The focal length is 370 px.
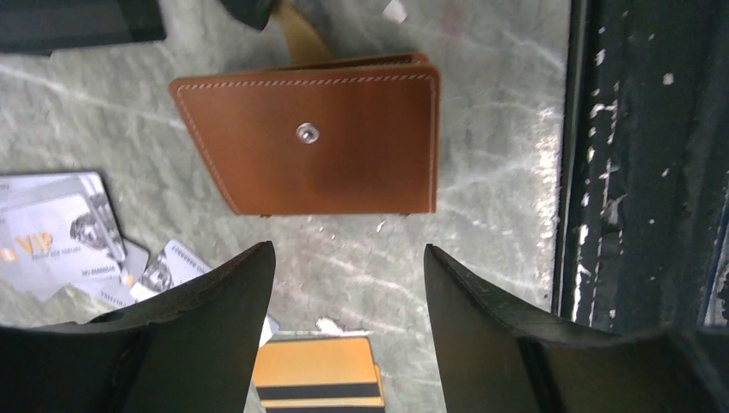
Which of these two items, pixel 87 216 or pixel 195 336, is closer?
pixel 195 336

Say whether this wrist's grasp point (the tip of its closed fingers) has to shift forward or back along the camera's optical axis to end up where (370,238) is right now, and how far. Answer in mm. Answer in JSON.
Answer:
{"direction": "forward", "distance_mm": 54}

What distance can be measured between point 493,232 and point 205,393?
152 mm

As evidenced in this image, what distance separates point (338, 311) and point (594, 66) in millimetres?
180

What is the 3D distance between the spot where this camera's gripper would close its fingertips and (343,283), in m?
0.071

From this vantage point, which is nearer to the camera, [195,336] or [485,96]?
[195,336]

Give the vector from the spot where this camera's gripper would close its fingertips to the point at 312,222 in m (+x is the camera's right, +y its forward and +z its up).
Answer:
(-0.022, 0.055, 0.010)

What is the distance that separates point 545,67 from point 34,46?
0.247m

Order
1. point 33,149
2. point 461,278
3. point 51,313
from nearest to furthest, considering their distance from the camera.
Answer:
1. point 461,278
2. point 33,149
3. point 51,313

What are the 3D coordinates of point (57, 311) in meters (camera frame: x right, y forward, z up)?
(-0.215, 0.258, -0.072)

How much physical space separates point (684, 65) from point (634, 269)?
9.7 centimetres

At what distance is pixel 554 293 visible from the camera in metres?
0.199

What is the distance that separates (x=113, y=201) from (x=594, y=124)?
0.856 ft

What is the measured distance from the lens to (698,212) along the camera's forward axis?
0.172 m

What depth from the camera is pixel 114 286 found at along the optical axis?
0.237m

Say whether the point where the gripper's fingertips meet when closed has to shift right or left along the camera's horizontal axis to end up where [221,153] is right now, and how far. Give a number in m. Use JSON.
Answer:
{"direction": "left", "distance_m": 0.056}

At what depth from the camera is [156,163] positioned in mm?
206

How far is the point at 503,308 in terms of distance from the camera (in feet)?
0.277

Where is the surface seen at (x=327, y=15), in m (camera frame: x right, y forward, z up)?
(-0.017, 0.167, 0.087)

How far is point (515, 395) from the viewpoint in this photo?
2.45 inches

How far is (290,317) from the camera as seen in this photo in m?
0.230

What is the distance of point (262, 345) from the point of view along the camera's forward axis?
239 mm

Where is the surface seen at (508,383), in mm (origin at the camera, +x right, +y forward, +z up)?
(26, 65, -31)

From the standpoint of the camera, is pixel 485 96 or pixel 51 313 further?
pixel 51 313

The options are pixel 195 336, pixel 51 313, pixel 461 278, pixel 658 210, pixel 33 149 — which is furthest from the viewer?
pixel 51 313

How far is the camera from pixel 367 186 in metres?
0.167

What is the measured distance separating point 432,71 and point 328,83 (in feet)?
0.122
